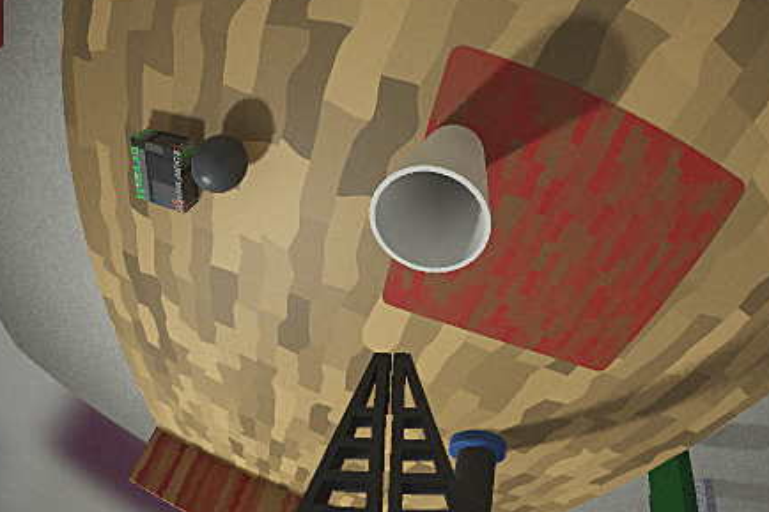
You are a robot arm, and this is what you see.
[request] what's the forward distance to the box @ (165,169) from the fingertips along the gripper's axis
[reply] roughly 22.8 cm
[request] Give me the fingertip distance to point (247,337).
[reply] roughly 44.7 cm
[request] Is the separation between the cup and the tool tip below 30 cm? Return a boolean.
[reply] true
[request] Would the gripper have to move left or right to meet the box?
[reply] left
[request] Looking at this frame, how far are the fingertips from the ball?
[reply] roughly 25.3 cm
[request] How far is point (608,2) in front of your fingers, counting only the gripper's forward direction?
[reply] roughly 20.2 cm
